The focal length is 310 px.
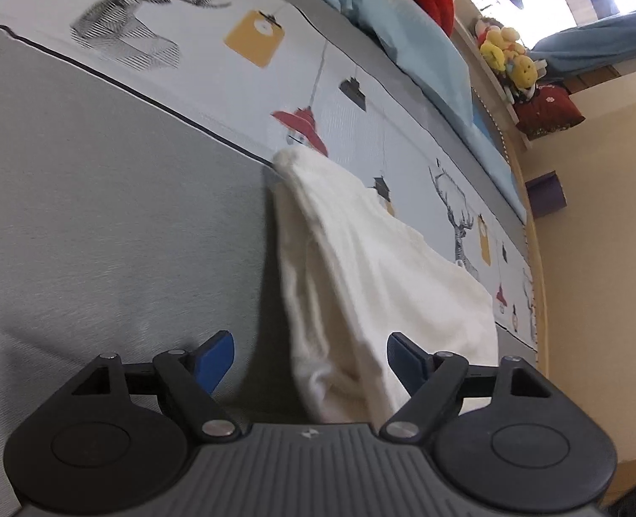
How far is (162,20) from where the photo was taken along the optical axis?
22.2cm

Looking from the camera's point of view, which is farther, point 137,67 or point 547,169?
point 547,169

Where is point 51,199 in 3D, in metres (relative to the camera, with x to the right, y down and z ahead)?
(-0.170, -0.038, 0.144)

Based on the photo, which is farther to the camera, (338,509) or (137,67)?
(137,67)

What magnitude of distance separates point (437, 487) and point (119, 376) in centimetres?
8.7

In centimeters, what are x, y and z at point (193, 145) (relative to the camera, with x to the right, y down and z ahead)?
(-9.9, -9.1, 22.6)

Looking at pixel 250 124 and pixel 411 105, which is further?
pixel 411 105

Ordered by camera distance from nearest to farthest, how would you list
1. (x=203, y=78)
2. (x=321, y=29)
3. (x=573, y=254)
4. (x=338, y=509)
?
(x=338, y=509), (x=203, y=78), (x=321, y=29), (x=573, y=254)

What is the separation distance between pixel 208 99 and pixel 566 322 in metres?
1.595

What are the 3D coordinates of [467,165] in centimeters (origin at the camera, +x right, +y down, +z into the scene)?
(38.5, -24.0, 71.7)

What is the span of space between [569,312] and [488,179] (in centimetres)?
86.9

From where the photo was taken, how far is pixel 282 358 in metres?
0.235

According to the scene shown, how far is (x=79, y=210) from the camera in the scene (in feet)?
0.516

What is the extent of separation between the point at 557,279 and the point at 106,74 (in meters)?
1.719

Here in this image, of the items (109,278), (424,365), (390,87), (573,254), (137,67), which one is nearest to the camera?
(424,365)

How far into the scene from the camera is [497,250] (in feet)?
2.356

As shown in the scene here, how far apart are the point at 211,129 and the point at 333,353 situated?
0.670 feet

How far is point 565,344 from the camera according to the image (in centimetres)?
107.6

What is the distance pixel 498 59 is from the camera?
39.52 inches

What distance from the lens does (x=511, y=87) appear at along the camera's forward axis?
1186 millimetres

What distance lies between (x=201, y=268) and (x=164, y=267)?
0.091 ft

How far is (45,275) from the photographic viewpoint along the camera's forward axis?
0.134 meters

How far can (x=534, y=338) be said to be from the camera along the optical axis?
2.821ft
